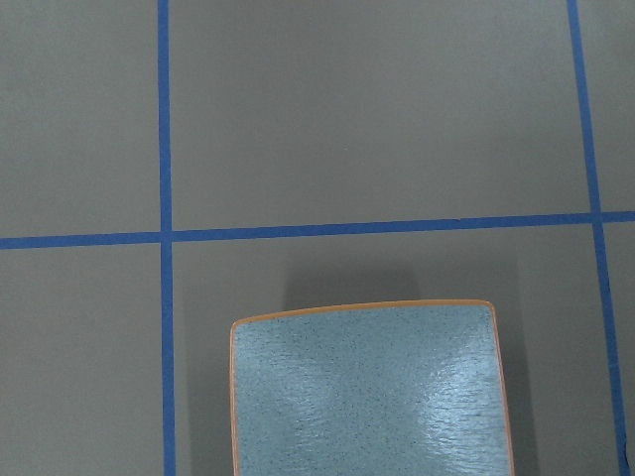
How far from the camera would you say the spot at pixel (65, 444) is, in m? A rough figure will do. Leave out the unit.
0.40
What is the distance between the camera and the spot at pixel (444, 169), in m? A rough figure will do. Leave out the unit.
0.44
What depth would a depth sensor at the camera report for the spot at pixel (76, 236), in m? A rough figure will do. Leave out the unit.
0.42
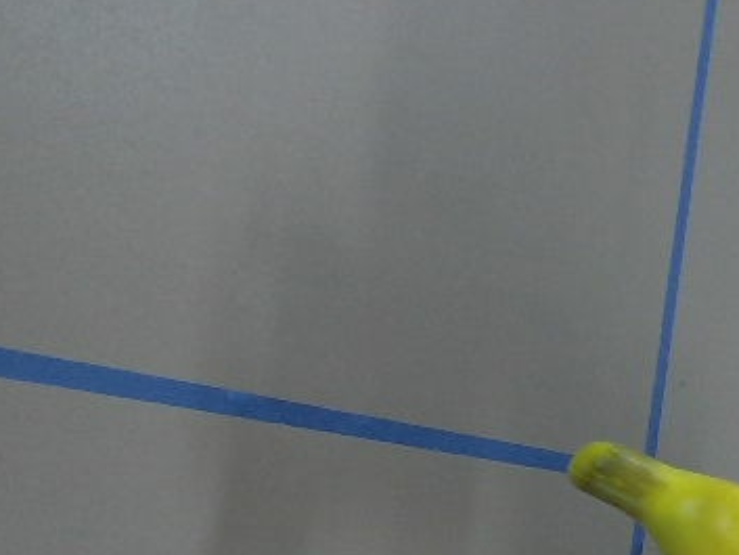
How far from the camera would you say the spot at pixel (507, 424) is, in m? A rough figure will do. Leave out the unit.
0.47
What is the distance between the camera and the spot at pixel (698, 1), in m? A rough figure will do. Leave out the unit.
0.58
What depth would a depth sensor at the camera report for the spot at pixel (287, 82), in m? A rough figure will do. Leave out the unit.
0.40
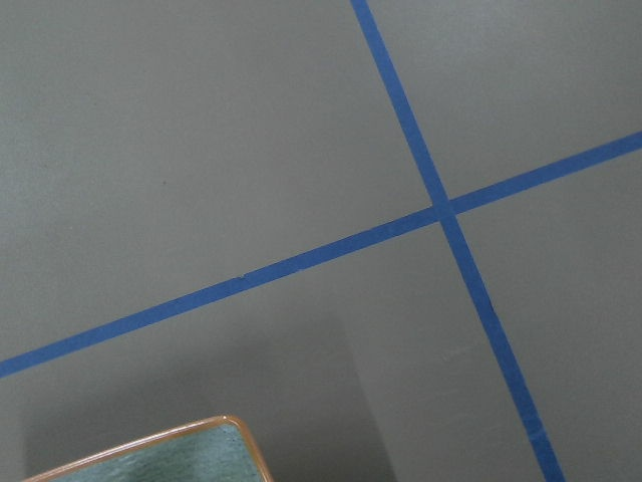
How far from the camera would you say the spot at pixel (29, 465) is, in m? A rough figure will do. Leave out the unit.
0.29
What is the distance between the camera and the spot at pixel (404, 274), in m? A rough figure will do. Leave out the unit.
0.29
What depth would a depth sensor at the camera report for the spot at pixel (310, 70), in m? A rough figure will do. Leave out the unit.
0.32
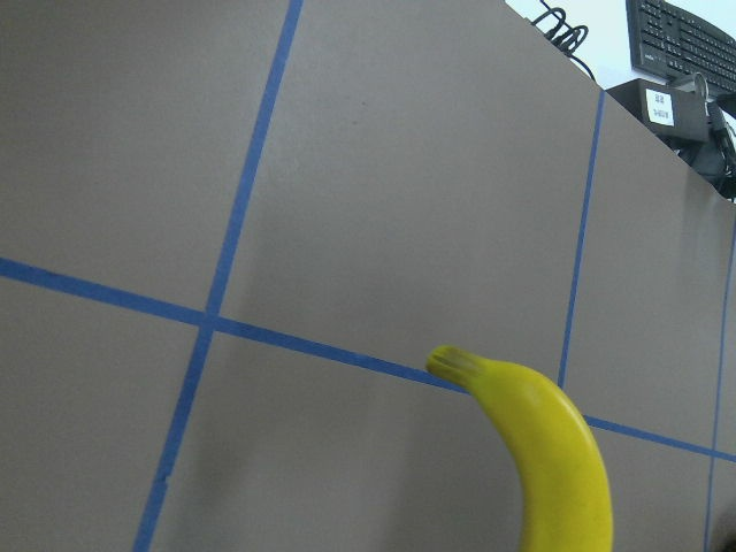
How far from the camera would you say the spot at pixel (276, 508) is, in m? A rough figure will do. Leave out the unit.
0.38
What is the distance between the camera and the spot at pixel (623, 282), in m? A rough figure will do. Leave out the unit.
0.66
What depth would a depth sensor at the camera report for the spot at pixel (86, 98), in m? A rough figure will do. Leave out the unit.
0.32
